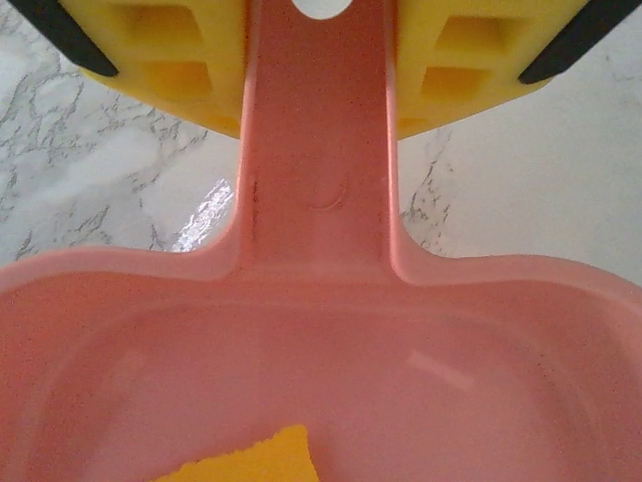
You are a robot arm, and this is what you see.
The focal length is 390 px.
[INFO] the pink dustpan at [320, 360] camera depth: 4 inches
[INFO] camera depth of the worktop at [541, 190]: 5 inches
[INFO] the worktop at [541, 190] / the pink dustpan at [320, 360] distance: 3 inches
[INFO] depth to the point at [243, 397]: 4 inches
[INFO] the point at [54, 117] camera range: 5 inches
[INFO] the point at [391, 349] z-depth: 4 inches
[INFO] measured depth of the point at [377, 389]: 4 inches
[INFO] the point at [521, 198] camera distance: 5 inches
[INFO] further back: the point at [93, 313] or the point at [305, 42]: the point at [93, 313]
